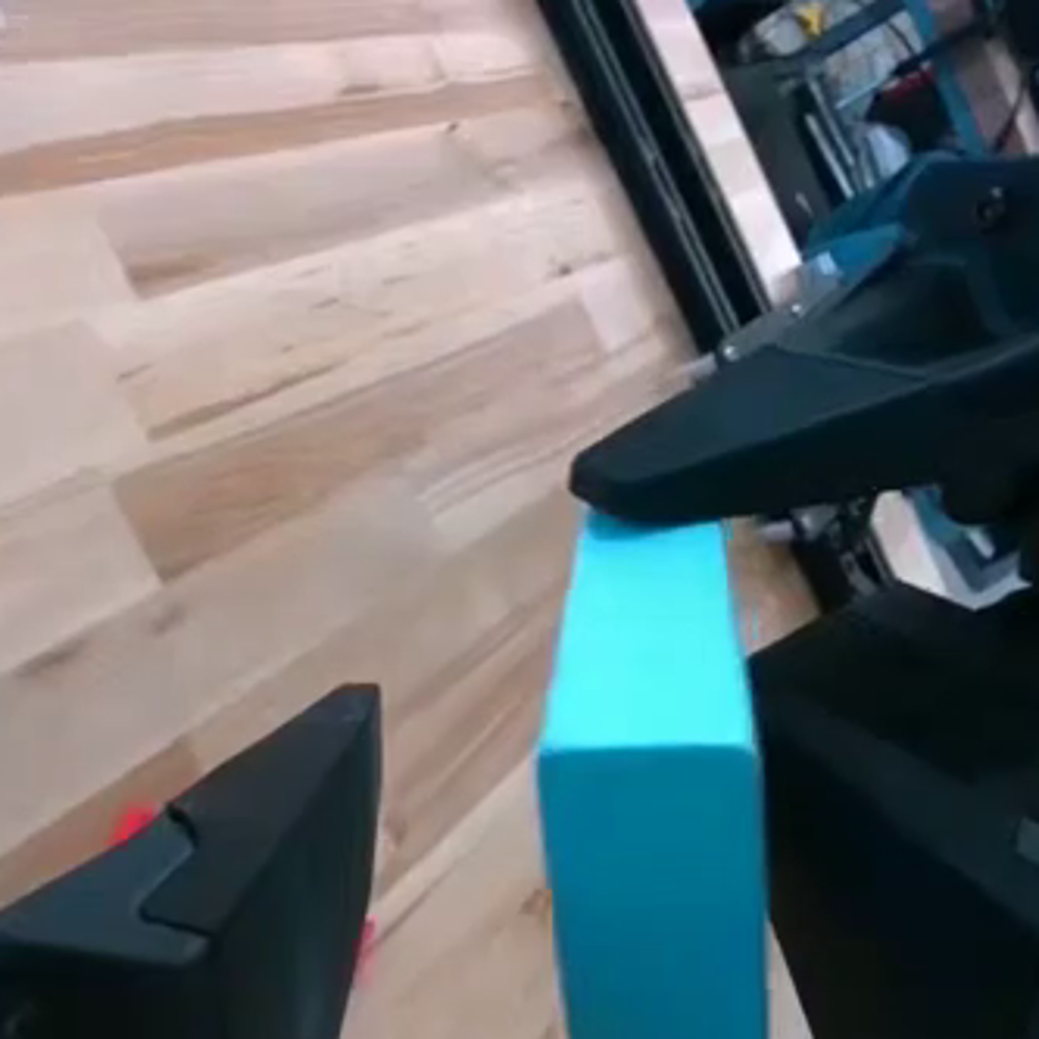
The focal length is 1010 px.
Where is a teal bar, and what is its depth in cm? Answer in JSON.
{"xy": [656, 794], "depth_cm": 8.0}
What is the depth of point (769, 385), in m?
0.133
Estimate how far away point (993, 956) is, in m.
0.065
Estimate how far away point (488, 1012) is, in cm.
37.5
